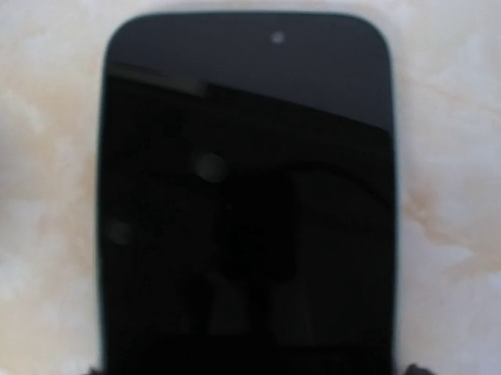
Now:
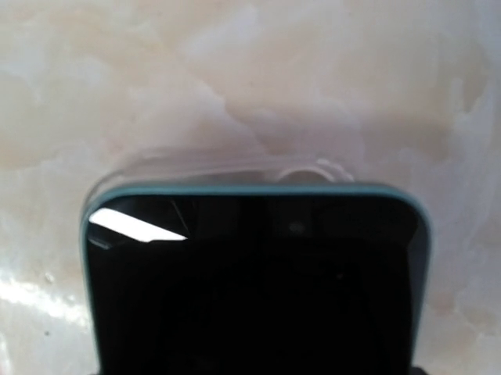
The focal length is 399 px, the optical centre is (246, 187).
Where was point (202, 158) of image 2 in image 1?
out of view
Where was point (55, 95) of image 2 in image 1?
out of view
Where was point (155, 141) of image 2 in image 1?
out of view
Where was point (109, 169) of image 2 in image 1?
out of view
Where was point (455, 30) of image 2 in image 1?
out of view
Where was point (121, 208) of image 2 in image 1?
out of view
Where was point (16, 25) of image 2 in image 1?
out of view
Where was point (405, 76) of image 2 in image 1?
out of view
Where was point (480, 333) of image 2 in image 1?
out of view
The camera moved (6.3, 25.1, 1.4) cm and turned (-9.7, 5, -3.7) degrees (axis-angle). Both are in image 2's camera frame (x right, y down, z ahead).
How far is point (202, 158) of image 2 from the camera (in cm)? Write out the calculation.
In image 1: out of view, so can't triangulate
Estimated depth ≈ 11.1 cm
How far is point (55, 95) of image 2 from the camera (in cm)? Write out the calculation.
In image 1: out of view, so can't triangulate
Estimated depth ≈ 10.6 cm
